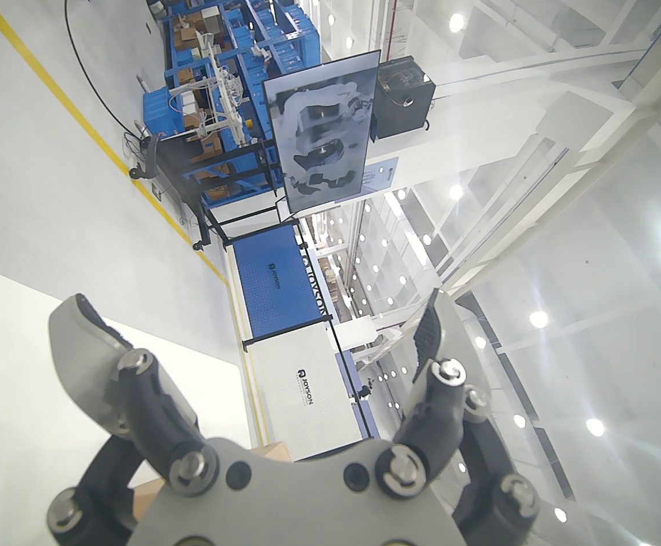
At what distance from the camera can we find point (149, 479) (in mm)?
320

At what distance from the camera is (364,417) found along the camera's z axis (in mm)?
3032

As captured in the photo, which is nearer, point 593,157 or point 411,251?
point 593,157

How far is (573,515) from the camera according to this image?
3933mm

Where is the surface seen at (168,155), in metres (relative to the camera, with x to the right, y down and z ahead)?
(-1.300, -0.955, 2.094)

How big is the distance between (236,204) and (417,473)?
372.0 cm

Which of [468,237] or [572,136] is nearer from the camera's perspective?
[572,136]

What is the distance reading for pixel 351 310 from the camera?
623.9cm

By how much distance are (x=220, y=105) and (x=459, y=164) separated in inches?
125.56

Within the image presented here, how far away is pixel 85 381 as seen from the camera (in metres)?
0.068

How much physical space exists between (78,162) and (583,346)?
5772 mm

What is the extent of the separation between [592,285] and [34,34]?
5.808m

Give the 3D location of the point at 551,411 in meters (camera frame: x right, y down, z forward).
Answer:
(3.509, 2.178, 4.441)

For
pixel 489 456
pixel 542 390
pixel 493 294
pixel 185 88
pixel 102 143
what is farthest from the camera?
pixel 493 294

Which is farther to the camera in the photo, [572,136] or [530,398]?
[530,398]

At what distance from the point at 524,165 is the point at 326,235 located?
347.7cm

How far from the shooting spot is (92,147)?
1.399 metres

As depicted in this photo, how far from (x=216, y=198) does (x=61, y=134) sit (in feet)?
6.367

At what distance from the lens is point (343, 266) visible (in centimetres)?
633.2

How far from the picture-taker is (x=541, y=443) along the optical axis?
457.6cm

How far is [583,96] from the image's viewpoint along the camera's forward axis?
11.313 ft

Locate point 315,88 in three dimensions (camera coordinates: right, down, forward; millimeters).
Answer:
(-109, -1341, 2007)

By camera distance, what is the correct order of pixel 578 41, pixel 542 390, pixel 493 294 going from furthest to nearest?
pixel 493 294 > pixel 542 390 > pixel 578 41
